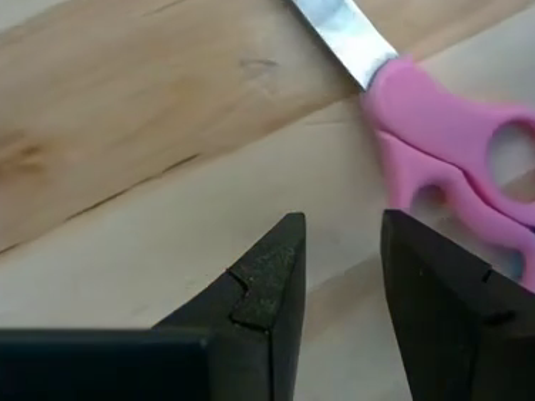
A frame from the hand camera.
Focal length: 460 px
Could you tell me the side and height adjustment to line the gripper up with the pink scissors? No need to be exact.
The in-plane displacement between the gripper axis and the pink scissors amounts to 0.02 m to the right and 0.02 m up.
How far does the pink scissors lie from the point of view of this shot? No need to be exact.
The range from the camera to the pink scissors is 0.11 m.
